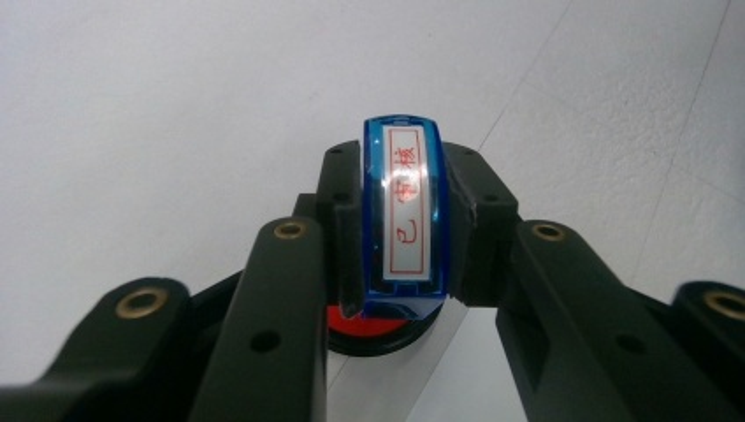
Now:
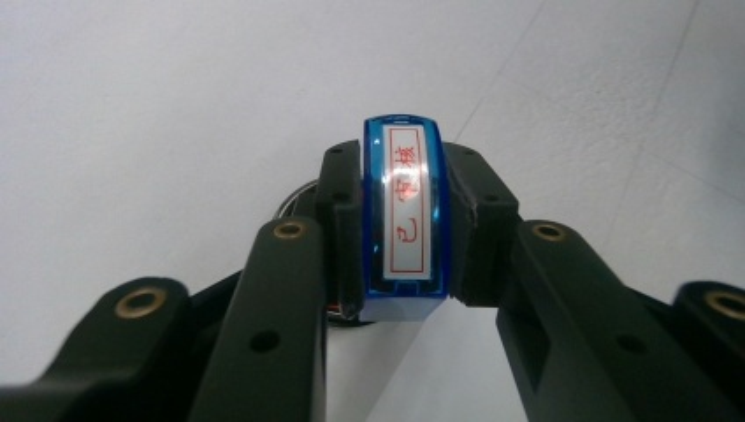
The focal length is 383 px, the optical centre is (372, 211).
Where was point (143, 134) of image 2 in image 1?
[144, 138]
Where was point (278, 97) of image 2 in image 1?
[289, 101]
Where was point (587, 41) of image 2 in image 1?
[614, 48]
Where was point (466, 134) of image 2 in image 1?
[488, 145]
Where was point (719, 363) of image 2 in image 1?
on the gripper
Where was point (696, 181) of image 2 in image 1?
[730, 200]
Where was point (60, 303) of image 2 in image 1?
[51, 324]
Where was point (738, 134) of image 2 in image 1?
out of view
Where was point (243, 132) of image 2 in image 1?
[252, 139]
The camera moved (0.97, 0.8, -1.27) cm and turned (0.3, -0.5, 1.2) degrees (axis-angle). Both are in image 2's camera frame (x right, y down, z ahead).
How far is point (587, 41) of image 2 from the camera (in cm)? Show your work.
In image 1: (614, 48)
Lens distortion: small
With the camera's turn undone = (614, 48) rotated by (-0.3, 0.5, -1.2) degrees = (615, 44)
Disparity in x = 615 - 587 = 28 px
Pixels from centre = 615 - 372 = 243 px
Depth = (focal length · move right - pixels from centre · move ahead) / disparity = (383 · 0.97 - 243 · (-1.27)) / 28 = (371.51 - (-308.61)) / 28 = 680.12 / 28 = 24.3 cm
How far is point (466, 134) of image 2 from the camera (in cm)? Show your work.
In image 1: (488, 145)
Lens distortion: small
With the camera's turn undone = (488, 145) rotated by (-0.3, 0.5, -1.2) degrees = (490, 144)
Disparity in x = 490 - 466 = 24 px
Pixels from centre = 490 - 372 = 118 px
Depth = (focal length · move right - pixels from centre · move ahead) / disparity = (383 · 0.97 - 118 · (-1.27)) / 24 = (371.51 - (-149.86)) / 24 = 521.37 / 24 = 21.7 cm
